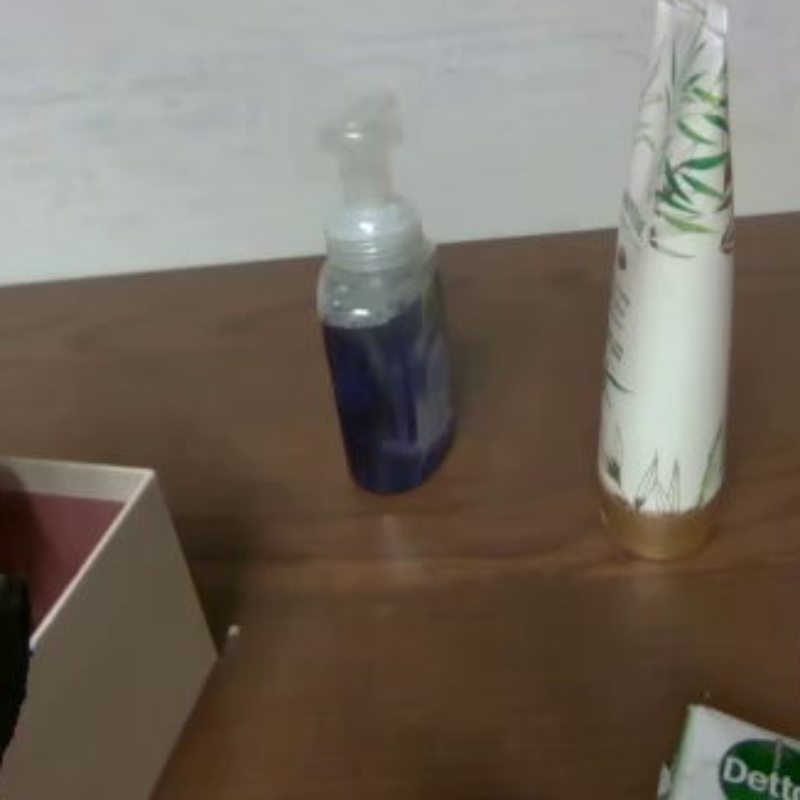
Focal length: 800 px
The off-center distance of the bottle seen at (381, 300) from the gripper centerline is 15 mm to the left.
The gripper is lined up with the small green-and-white Dettol packet seen at (742, 761) once it moves 89 mm to the right and 120 mm down.
In camera coordinates, the small green-and-white Dettol packet seen at (742, 761) has a depth of 216 mm.
